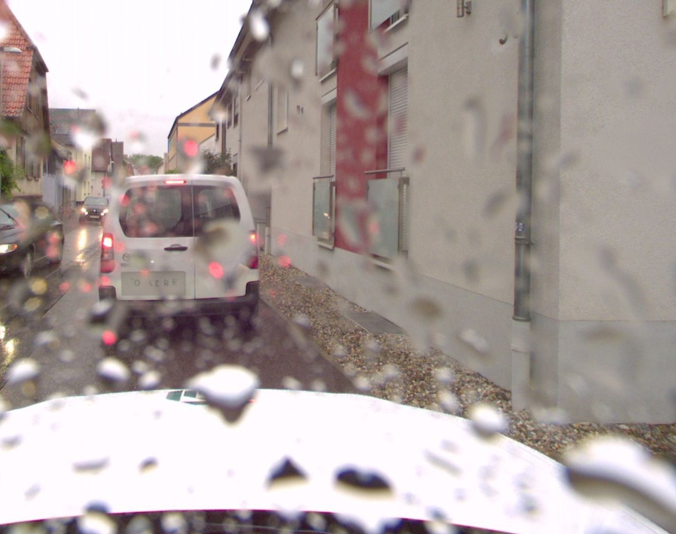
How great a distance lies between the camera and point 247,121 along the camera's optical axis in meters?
17.9

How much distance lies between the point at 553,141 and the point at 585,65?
1.90ft

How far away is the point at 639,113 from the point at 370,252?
3.66 meters

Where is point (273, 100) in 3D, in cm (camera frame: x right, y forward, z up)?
(-170, 1349, 430)

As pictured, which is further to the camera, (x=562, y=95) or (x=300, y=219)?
(x=300, y=219)

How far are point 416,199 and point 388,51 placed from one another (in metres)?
1.98

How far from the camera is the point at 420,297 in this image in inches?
240

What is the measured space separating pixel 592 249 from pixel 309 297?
466cm

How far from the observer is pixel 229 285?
18.4 feet

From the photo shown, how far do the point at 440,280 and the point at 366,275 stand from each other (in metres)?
1.91

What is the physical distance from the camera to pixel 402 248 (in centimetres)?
673

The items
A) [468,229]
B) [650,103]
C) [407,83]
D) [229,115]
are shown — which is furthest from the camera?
[229,115]

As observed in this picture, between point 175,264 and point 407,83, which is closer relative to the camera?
point 175,264

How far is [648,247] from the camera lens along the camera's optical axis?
4.44m

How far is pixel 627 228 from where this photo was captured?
4348 mm

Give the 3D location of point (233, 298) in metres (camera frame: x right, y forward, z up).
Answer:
(-1.12, 5.59, -0.34)

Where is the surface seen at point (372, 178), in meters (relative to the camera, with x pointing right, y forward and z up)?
(0.40, 7.20, 1.16)

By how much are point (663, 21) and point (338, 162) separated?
483 cm

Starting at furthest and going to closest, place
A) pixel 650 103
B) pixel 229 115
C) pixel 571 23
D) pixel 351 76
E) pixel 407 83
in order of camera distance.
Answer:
pixel 229 115 → pixel 351 76 → pixel 407 83 → pixel 650 103 → pixel 571 23

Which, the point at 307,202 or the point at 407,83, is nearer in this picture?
the point at 407,83

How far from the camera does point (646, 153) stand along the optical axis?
4334 millimetres

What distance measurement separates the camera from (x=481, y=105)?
487cm

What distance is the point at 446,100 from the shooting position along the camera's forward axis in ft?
17.8
